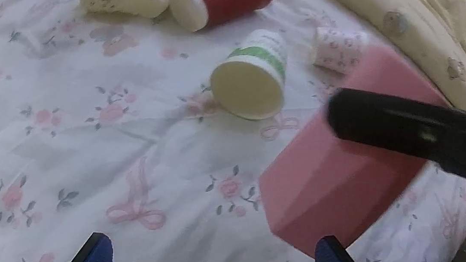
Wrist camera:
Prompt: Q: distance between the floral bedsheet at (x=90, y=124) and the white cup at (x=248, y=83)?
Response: 15.1 centimetres

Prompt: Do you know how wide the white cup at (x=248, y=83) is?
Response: 6.6 centimetres

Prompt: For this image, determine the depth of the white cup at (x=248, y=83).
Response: 22.8 centimetres

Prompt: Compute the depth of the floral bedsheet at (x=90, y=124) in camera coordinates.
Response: 23.0 centimetres

